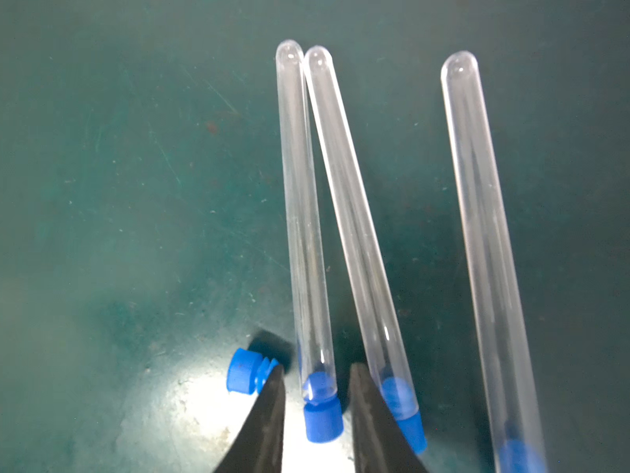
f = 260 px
**Checking: how far is the point at (145, 360) from the point at (7, 391) in millimeters? No need to be exact.**
100

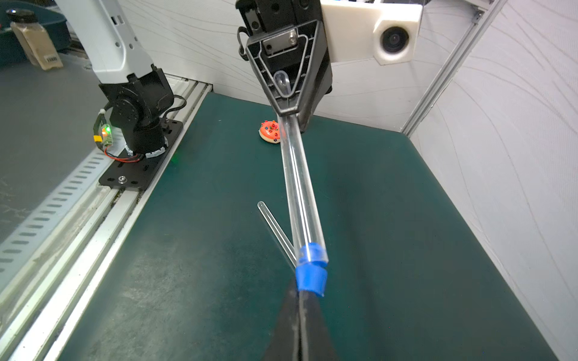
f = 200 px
**Checking: how far is the point at (474, 312) from the point at (146, 167) in millimeters? No need to be exact.**
667

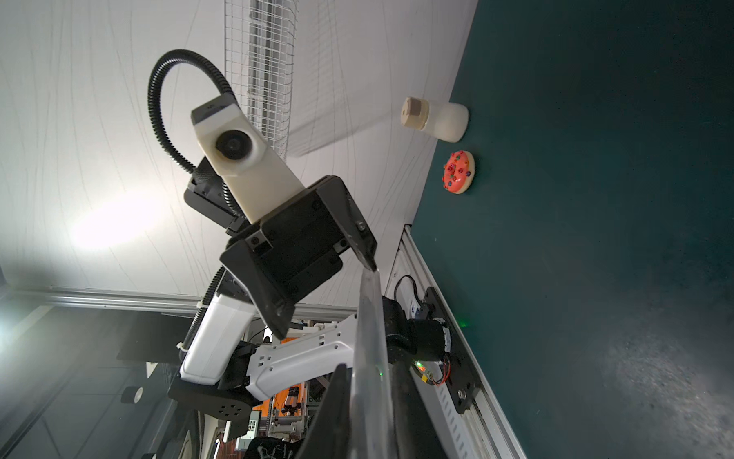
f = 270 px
**Checking: how far is the point at (402, 252) from the point at (587, 296) in millimeters? No need to be exact.**
468

